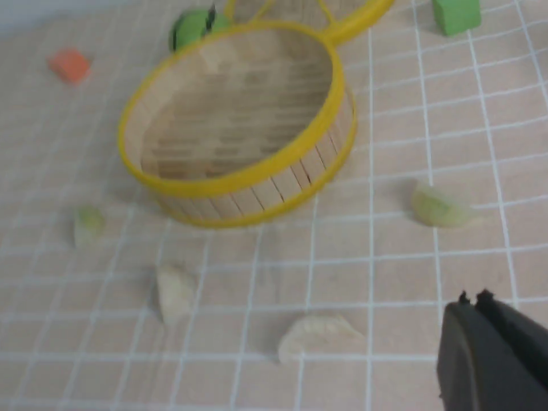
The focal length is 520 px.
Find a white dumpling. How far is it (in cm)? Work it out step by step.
Position in the image: (319, 337)
Endpoints: (279, 344), (348, 322)
Size in pixels = √((348 − 279)² + (344 − 322)²) = 72 px
Real size ≈ 5.2 cm
Depth = focal length × real size / size in pixels = 520 × 5.2 / 72 = 37.6 cm
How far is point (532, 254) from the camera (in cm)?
37.0
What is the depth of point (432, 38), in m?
0.54
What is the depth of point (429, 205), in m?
0.40
